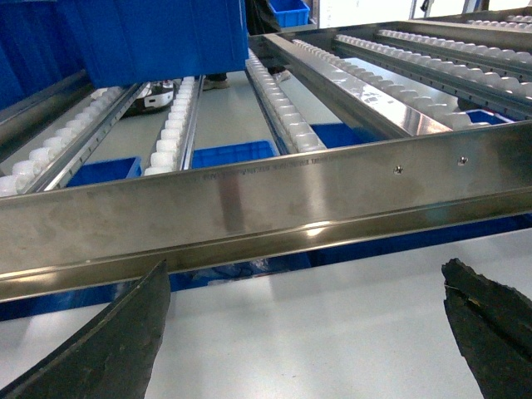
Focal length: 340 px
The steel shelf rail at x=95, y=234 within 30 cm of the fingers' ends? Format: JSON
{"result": true}
